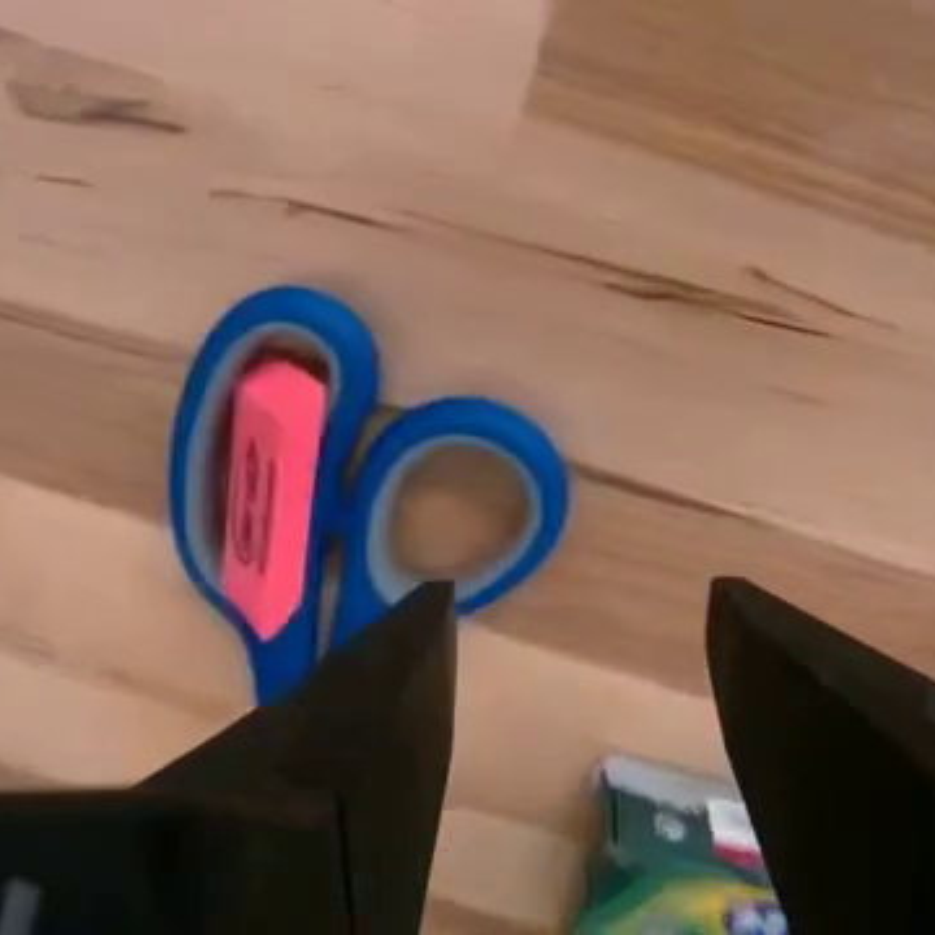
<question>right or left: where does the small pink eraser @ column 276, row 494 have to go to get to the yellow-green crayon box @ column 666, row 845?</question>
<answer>Right.</answer>
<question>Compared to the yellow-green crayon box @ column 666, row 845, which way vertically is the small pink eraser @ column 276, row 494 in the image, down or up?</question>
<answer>Up.</answer>
